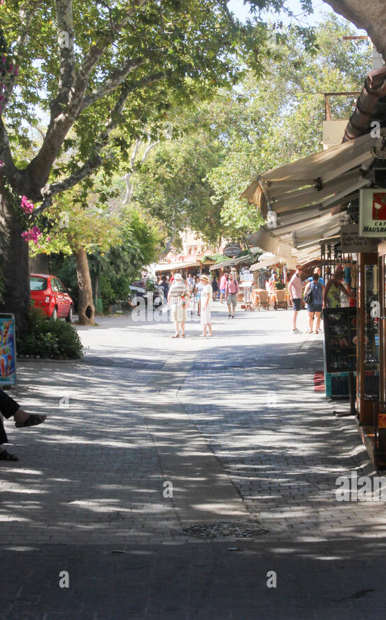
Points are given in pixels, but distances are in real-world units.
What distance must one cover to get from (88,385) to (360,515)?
30.2ft

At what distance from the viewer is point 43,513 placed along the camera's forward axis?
7301 millimetres

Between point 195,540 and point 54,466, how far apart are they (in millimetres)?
3052

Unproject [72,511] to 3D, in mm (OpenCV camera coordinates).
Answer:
(-947, 1586, 7412)

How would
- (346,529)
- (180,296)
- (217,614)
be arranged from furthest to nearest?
(180,296)
(346,529)
(217,614)

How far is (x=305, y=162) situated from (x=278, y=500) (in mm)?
3115

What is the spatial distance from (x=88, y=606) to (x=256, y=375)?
40.5 ft

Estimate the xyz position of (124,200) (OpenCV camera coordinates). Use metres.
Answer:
(-3.84, -6.17, 53.57)

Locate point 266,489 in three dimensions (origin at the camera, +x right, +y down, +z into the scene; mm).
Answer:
(651, 1586, 8345)

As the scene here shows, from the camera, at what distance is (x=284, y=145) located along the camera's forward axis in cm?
4129

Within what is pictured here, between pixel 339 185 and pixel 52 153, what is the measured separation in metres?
8.90

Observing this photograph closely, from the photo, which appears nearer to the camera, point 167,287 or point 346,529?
point 346,529

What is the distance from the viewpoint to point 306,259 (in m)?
25.9

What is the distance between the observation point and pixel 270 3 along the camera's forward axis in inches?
527

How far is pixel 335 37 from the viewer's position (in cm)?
4363

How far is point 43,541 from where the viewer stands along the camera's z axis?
6479mm

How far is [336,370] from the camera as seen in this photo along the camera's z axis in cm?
1341

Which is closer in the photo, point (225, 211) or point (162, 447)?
point (162, 447)

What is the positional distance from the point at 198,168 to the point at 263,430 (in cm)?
4658

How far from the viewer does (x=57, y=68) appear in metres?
18.8

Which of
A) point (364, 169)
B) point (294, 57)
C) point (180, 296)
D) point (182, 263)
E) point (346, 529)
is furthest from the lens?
point (182, 263)

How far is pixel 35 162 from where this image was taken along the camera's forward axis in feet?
56.8

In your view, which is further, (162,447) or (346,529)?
(162,447)
